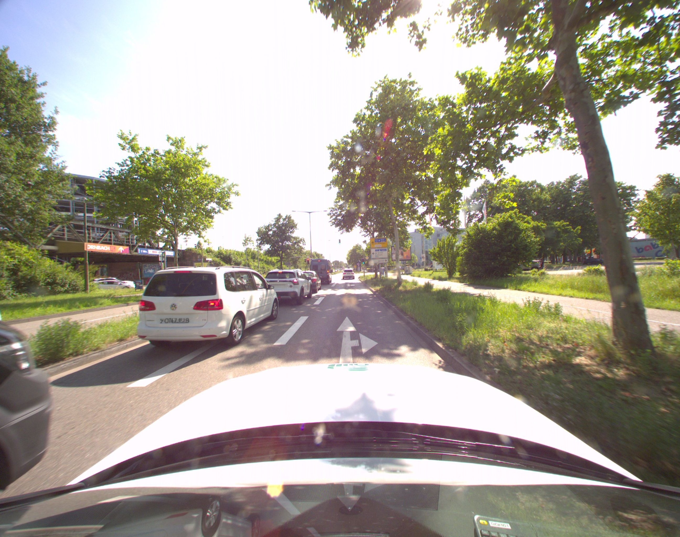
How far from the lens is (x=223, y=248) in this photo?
63.9 metres

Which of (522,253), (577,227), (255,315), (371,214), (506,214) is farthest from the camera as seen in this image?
(577,227)

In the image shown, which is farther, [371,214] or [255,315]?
[371,214]

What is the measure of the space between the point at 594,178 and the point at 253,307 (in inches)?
257

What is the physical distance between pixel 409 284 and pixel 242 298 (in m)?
15.9

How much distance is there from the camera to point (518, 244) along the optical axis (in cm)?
1801

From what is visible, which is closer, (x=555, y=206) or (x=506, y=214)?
(x=506, y=214)

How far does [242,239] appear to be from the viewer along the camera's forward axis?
69.8 meters

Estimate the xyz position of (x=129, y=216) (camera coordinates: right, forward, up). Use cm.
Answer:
(-1764, 2082, 409)

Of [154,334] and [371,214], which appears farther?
[371,214]

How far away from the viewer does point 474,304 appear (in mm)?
7919

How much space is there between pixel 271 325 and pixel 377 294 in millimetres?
8216

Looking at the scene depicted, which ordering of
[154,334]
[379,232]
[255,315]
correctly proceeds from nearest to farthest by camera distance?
[154,334], [255,315], [379,232]

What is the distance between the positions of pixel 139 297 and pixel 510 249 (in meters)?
21.0

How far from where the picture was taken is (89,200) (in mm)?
18913

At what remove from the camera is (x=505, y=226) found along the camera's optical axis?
18902 millimetres

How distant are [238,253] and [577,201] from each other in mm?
85078

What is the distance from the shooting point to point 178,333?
4.53m

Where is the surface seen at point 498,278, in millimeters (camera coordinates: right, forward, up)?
(11118, 18429, -822)

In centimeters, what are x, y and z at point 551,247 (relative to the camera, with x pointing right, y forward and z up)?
(3482, 4294, 327)

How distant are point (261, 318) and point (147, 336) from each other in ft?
8.40

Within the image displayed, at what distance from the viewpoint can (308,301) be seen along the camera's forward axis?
12.3 meters

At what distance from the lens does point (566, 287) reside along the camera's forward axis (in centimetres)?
1257
